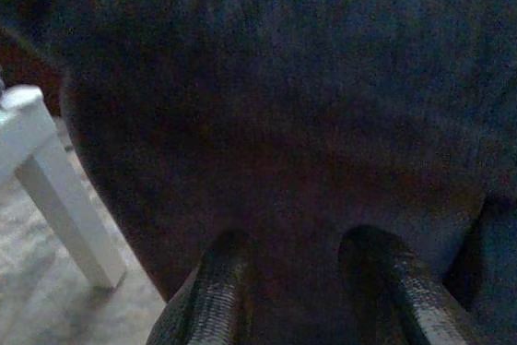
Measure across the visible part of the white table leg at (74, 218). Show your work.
Actual size: about 6.7 cm
Opposite edges: (54, 231), (93, 206)
Size in pixels = sqrt((93 - 54)^2 + (231 - 206)^2) = 46 px
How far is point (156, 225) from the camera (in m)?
0.23
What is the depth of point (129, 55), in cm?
11.0
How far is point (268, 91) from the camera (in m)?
0.10
